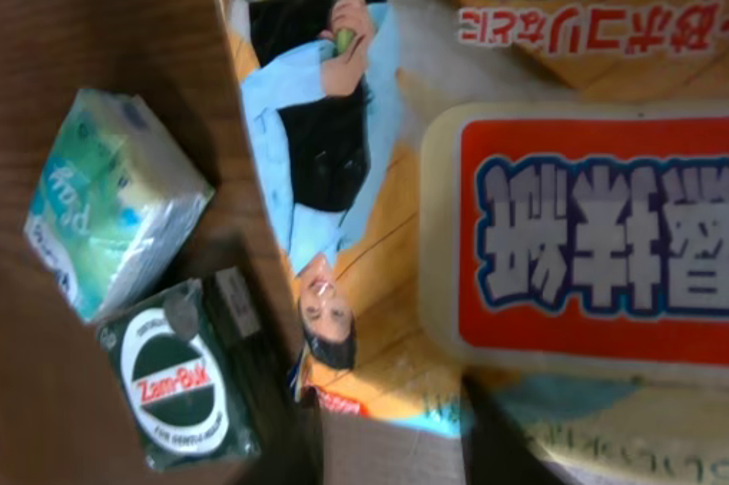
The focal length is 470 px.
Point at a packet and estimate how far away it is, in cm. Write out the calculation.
Position in the image: (122, 192)
Endpoints: (56, 138), (161, 273)
Span in pixels = √((161 − 56)² + (273 − 138)²) = 171 px
Physical span ≈ 5.8 cm
Distance from the camera = focal length × physical span ÷ span in pixels = 470 × 5.8 ÷ 171 = 15.9 cm
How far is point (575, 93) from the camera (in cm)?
8.3
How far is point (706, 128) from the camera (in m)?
0.077
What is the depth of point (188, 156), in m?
0.174
